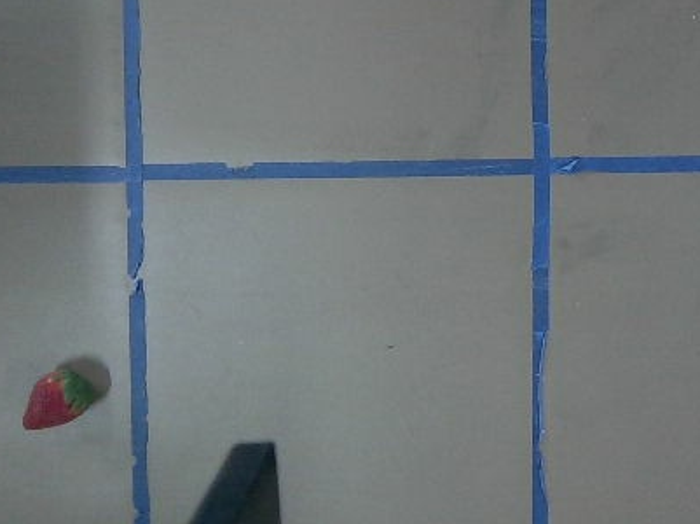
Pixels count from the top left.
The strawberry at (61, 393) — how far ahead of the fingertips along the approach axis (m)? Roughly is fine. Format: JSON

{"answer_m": 0.30}

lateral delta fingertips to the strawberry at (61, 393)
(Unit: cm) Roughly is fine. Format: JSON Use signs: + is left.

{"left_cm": 24}

